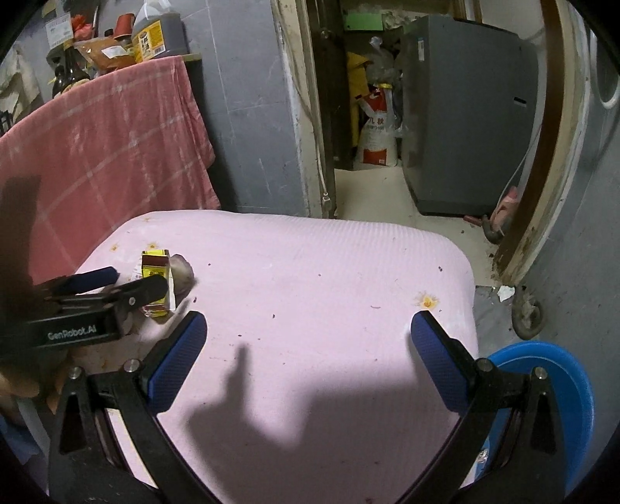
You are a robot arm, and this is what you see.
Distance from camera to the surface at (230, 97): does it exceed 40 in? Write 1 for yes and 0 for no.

0

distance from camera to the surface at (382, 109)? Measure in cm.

Estimated at 115.4 cm.

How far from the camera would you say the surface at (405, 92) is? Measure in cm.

It's 95.4 cm away.

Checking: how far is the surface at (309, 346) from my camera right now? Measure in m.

The camera is 0.136 m from the surface at (309, 346).

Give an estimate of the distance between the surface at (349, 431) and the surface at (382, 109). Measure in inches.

~56.7 in

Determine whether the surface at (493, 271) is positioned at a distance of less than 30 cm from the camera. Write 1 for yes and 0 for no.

0

